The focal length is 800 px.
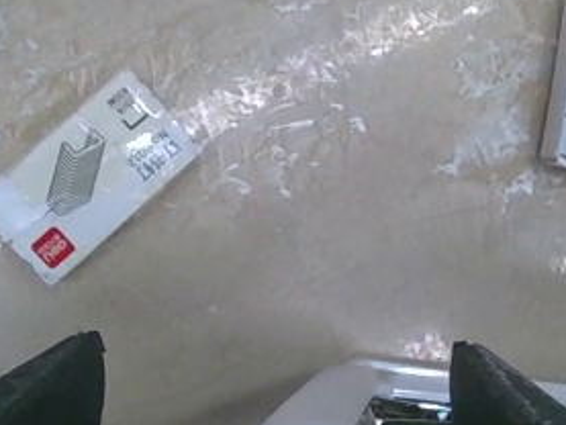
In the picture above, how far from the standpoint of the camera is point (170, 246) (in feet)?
0.753

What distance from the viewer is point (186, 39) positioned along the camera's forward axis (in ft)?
0.760

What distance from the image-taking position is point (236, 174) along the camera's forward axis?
233 millimetres

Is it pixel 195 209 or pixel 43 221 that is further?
pixel 195 209

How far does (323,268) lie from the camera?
23.6 cm

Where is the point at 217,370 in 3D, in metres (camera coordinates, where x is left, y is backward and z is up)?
(0.019, -0.231, -0.046)

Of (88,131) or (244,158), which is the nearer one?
(88,131)

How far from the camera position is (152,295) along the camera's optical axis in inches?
8.99

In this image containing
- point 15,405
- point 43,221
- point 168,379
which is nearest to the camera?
point 15,405

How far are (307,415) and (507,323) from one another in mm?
134

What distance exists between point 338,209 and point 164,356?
0.066 meters

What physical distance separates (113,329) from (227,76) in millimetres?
80

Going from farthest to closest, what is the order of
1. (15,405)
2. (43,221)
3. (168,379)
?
1. (168,379)
2. (43,221)
3. (15,405)

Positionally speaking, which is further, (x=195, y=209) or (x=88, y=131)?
(x=195, y=209)

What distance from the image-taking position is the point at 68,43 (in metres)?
0.227

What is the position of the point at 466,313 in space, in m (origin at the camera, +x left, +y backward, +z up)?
(-0.057, -0.243, -0.031)

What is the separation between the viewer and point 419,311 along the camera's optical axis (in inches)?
9.48

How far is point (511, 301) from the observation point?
0.806 feet

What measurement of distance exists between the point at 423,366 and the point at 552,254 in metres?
0.055

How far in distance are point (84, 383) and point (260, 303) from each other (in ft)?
0.336

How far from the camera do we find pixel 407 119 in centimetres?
24.2

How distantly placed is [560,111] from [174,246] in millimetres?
123

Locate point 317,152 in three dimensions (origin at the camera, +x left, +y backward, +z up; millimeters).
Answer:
(-11, -237, 18)
